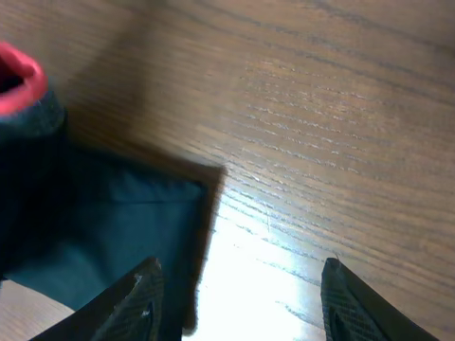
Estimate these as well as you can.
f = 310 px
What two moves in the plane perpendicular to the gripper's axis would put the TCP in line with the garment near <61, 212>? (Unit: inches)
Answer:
left 6.6 in and down 3.3 in
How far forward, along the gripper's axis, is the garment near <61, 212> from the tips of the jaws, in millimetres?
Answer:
167 mm
